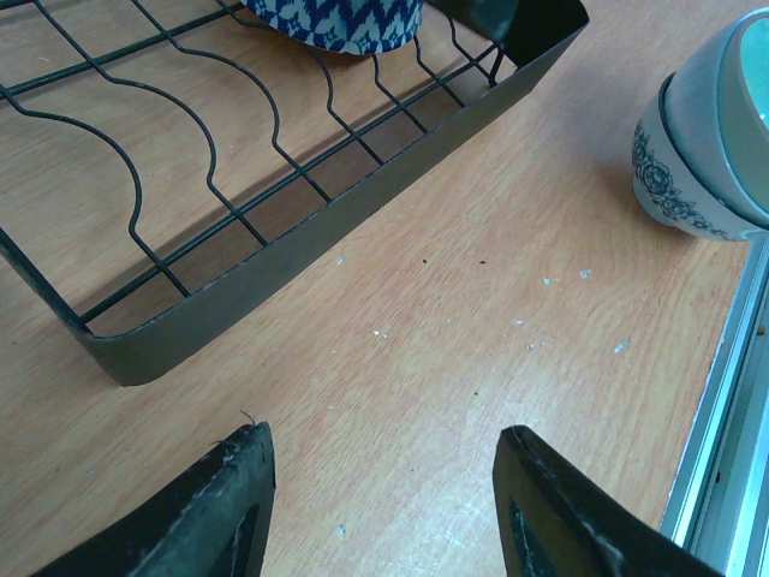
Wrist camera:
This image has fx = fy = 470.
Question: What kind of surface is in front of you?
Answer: It is a light brown surface with a wood-grain look, marked with a few small specks and chips.

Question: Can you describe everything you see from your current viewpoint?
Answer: Two dark gripper fingers reach in from the bottom, open and empty, over a wood-grain surface. A dark wire rack stands at the upper left with a blue-and-white patterned item in it, and a stack of bowls, the outer one white with a floral design, sits at the upper right. A metal track or frame runs along the surface's right edge.

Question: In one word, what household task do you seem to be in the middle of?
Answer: Tidying

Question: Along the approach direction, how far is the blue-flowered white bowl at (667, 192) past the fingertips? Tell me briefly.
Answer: The blue-flowered white bowl at (667, 192) is 7.8in ahead.

